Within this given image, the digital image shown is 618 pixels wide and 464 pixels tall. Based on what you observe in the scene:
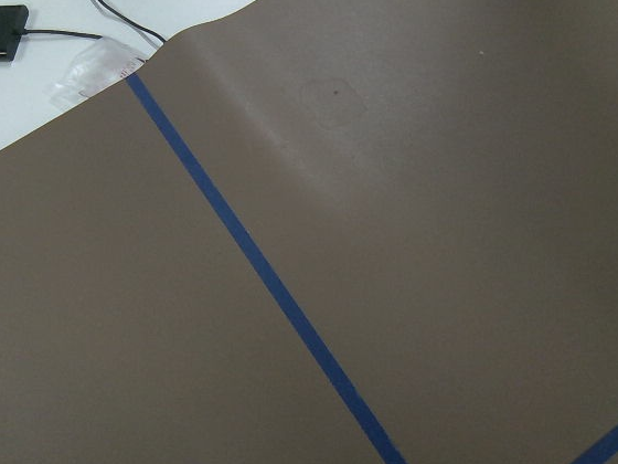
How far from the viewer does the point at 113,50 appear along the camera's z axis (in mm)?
540

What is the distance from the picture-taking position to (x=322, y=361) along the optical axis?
1.045 ft

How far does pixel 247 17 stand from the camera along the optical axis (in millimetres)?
423

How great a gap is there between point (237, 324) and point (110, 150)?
17.0 cm

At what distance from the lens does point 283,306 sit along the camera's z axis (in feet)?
1.092

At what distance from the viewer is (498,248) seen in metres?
0.337

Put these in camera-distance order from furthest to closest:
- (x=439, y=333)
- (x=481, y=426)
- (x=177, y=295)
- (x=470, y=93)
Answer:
(x=470, y=93), (x=177, y=295), (x=439, y=333), (x=481, y=426)

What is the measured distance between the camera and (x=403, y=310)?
32.6 centimetres

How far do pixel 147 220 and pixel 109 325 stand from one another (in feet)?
0.252

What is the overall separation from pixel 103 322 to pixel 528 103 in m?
0.335

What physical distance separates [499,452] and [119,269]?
26.5cm

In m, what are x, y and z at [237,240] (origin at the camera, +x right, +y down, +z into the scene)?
(-0.049, 0.006, 0.352)

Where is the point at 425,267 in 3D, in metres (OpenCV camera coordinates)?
(0.076, 0.023, 0.336)

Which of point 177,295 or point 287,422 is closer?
point 287,422

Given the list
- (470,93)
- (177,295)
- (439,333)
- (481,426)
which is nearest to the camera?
(481,426)

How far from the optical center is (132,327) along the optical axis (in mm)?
336

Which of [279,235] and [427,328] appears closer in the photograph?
[427,328]

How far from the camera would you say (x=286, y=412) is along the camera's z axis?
1.017 feet

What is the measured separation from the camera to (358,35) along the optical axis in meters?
0.407

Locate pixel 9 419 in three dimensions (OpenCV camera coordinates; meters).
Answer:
(-0.191, 0.119, 0.321)

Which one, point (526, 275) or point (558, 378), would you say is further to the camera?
point (526, 275)

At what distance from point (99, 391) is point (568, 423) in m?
0.283

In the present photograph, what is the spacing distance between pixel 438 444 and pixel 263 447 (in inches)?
4.02
